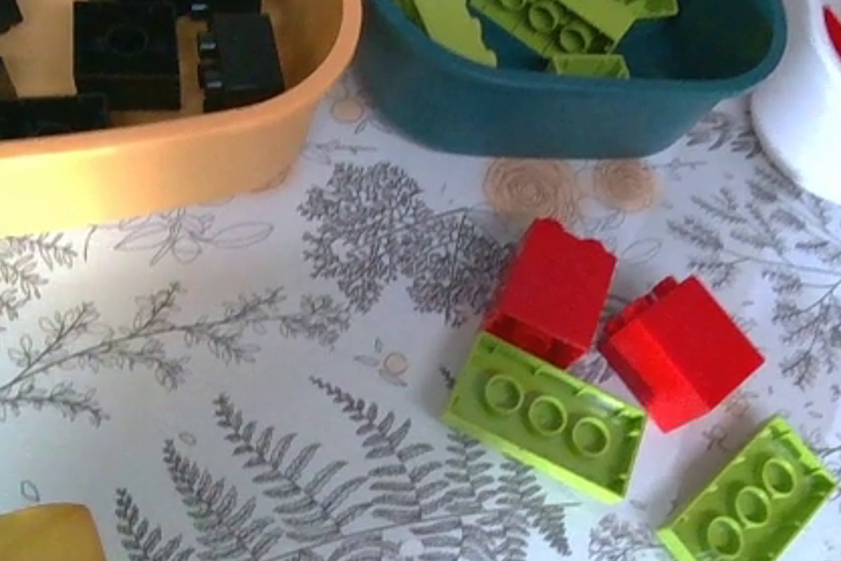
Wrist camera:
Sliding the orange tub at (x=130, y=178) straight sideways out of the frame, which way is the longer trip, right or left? right
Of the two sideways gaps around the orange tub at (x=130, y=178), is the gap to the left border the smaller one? yes
